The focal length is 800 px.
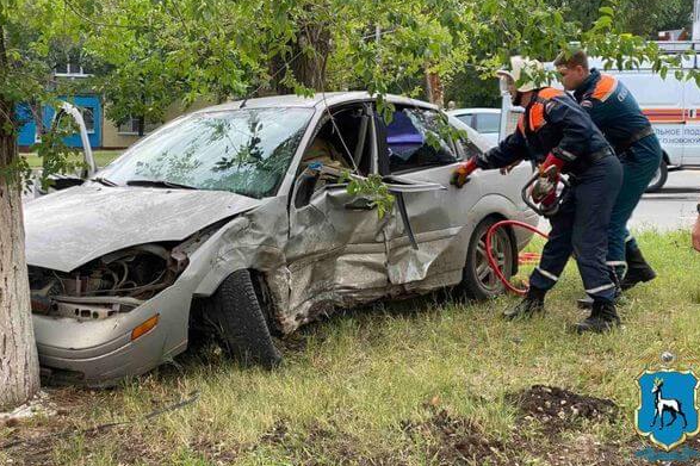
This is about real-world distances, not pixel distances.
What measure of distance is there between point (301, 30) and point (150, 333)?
180cm

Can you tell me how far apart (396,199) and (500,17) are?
1.68 m

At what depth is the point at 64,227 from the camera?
416cm

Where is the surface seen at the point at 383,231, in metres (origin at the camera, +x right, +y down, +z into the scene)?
(0.21, -0.01, 5.11)

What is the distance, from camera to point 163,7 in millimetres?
3726

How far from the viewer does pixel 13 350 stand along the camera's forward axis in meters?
3.69

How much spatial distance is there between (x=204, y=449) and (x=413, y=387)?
3.52 feet

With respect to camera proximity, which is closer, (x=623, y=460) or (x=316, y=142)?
(x=623, y=460)

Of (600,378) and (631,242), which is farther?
(631,242)

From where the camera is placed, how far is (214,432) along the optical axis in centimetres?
343

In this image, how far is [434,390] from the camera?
12.6ft

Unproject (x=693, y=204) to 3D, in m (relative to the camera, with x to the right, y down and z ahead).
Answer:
(6.07, -0.51, 14.19)

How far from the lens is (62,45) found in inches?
223

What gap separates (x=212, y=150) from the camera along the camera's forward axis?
495cm

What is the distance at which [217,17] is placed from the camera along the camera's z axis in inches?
151

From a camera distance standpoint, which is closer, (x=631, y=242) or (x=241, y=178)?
(x=241, y=178)

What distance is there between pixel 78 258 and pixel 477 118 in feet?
45.0

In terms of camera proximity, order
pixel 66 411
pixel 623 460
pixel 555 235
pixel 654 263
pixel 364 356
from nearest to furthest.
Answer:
pixel 623 460, pixel 66 411, pixel 364 356, pixel 555 235, pixel 654 263

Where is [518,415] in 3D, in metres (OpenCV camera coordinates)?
(0.73, 0.80, 3.51)

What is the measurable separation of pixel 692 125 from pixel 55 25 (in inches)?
497

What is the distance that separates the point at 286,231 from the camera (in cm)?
448

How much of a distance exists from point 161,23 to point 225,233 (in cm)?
174

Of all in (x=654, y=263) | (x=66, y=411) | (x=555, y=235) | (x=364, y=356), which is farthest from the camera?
(x=654, y=263)
